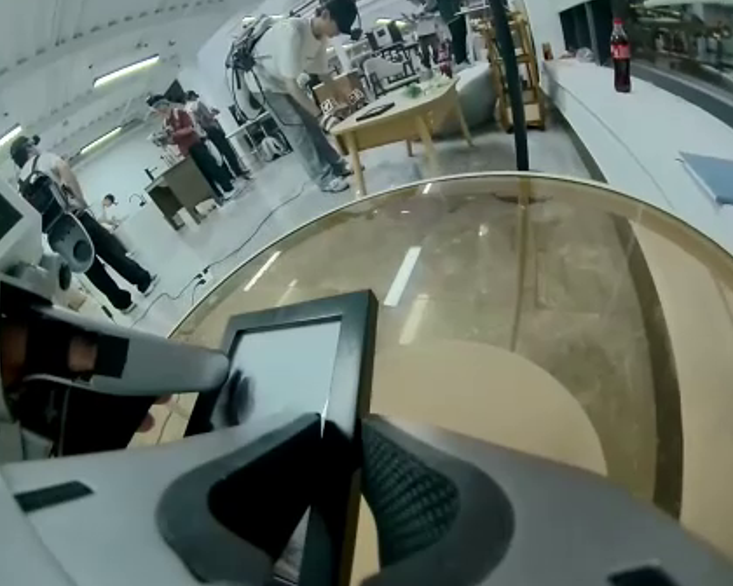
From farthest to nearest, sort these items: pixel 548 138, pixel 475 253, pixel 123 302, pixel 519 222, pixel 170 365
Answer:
1. pixel 123 302
2. pixel 548 138
3. pixel 475 253
4. pixel 519 222
5. pixel 170 365

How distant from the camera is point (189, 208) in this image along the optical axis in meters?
2.702

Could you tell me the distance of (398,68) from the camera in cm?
235.4

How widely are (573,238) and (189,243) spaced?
9.828ft

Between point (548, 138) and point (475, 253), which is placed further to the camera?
point (548, 138)

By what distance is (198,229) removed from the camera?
260.6 cm

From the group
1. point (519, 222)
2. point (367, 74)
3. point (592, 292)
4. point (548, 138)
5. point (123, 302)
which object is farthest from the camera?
point (367, 74)

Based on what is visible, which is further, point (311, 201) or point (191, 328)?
point (311, 201)

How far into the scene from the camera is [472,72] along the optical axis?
1527mm

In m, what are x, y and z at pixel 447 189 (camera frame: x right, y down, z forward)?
(0.105, -0.132, 0.318)

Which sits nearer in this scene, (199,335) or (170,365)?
(170,365)

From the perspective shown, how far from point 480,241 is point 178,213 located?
168.81 inches

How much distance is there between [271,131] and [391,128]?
4.071m

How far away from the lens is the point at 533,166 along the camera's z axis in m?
1.127

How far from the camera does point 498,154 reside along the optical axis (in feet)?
4.362

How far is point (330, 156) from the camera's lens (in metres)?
1.696

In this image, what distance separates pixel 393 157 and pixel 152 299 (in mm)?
2178

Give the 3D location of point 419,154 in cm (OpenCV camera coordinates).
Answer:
(38.1, -96.5, 170.5)

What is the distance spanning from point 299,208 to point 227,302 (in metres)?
1.569

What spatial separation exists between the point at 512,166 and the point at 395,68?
217.4 centimetres

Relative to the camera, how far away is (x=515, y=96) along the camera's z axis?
2.499ft

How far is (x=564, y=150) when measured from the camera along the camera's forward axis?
113.7 cm

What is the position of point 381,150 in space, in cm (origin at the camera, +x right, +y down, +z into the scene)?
(13.6, -118.9, 204.8)
